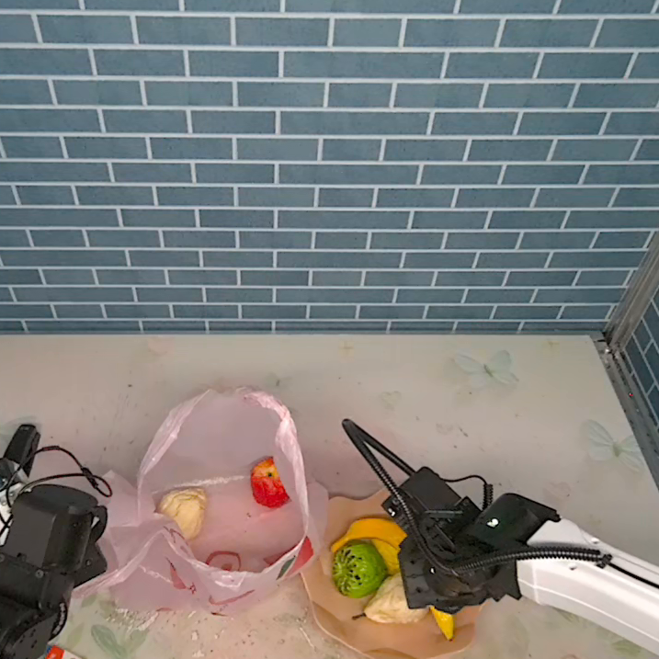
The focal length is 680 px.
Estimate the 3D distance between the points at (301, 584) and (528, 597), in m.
0.357
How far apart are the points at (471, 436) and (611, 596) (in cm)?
59.9
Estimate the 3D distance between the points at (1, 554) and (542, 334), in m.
1.061
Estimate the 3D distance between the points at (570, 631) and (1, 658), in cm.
72.7
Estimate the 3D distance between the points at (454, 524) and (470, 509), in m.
0.026
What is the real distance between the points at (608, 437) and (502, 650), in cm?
42.6
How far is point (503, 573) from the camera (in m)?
0.595
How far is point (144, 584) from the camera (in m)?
0.847
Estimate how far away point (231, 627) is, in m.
0.891
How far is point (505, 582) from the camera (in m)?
0.584
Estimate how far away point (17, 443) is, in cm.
104.8
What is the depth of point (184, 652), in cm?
87.2
